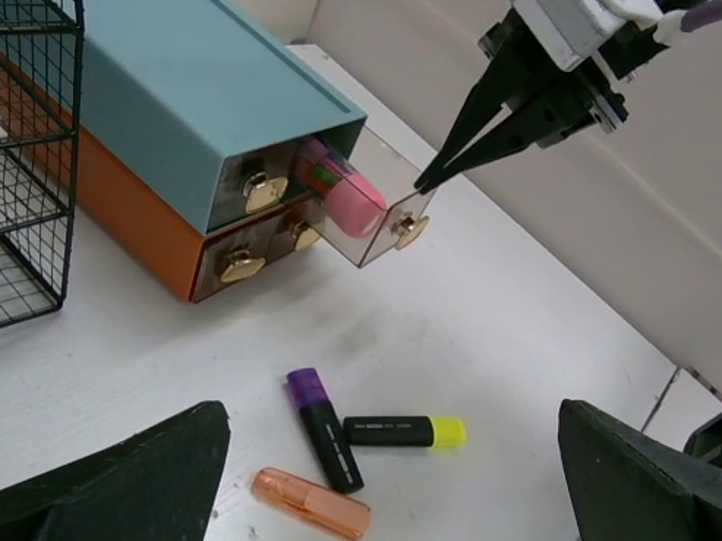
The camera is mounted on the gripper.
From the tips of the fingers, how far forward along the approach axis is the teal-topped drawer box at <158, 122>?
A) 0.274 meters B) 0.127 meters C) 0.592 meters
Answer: A)
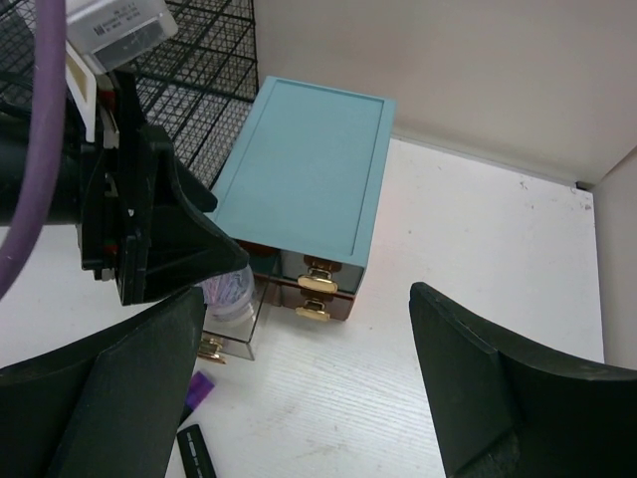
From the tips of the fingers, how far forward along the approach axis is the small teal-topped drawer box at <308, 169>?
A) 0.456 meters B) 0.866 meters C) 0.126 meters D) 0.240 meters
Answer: D)
